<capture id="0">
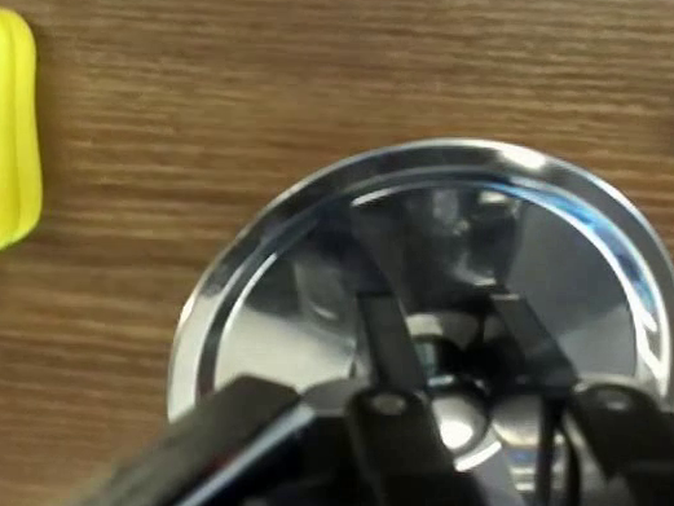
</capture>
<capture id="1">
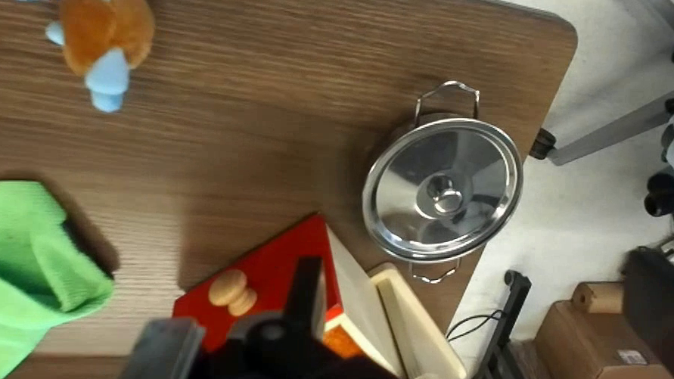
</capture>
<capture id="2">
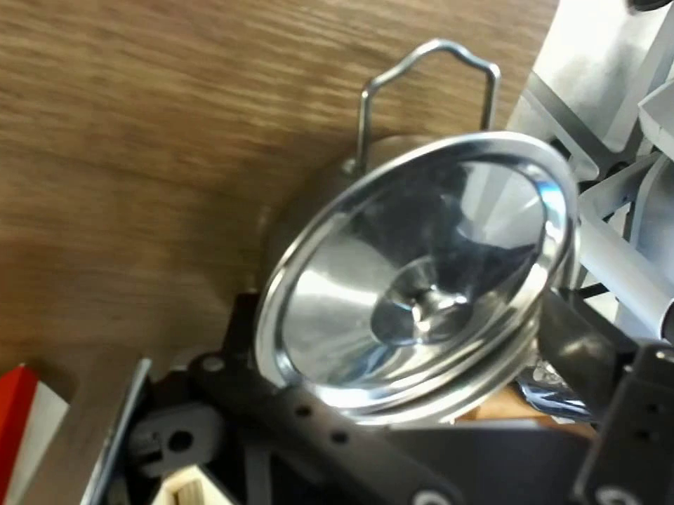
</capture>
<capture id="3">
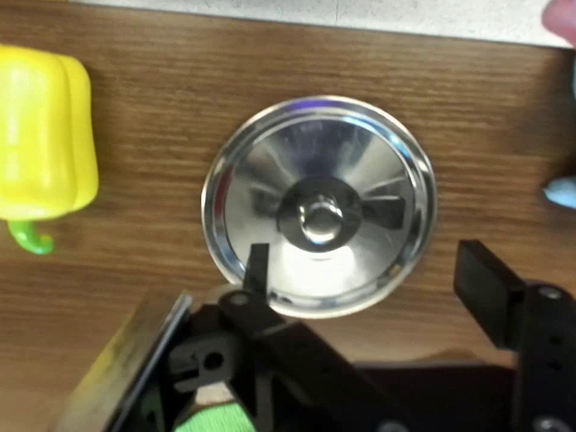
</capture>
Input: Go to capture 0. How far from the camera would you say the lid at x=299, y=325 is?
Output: 19.6 cm
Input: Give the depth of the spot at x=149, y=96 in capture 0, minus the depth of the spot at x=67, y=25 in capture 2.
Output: 13.5 cm
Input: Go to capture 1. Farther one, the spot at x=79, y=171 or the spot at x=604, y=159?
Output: the spot at x=604, y=159
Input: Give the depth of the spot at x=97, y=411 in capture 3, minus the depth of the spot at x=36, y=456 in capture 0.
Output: -20.3 cm
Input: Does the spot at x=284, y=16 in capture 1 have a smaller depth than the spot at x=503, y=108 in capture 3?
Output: no
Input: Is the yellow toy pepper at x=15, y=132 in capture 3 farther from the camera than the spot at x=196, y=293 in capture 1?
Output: no
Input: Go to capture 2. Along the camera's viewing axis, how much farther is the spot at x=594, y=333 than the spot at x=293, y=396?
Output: 3.6 cm
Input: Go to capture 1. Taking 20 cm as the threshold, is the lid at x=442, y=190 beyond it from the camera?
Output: yes
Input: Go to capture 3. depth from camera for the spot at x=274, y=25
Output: 17.6 cm
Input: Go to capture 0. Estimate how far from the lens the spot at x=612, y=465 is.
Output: 11.2 cm
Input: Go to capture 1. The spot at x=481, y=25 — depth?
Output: 31.6 cm
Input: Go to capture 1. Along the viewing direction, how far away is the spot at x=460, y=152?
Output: 33.7 cm
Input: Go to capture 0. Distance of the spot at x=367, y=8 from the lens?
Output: 25.0 cm
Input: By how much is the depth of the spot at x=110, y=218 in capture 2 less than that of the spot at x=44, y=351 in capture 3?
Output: 7.8 cm
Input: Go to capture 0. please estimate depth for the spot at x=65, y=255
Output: 26.6 cm
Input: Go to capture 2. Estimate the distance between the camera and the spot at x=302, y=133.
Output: 15.1 cm
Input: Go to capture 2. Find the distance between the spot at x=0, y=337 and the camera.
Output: 15.1 cm
